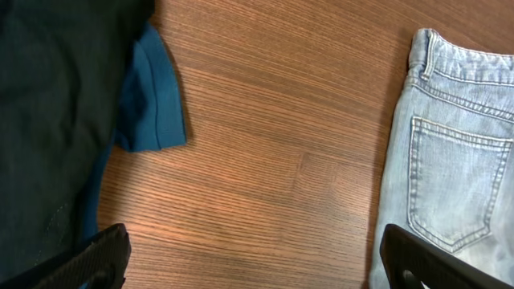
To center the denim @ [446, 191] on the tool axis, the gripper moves 20.6 cm right and 9.6 cm down.
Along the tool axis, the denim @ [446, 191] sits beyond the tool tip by 15.9 cm.
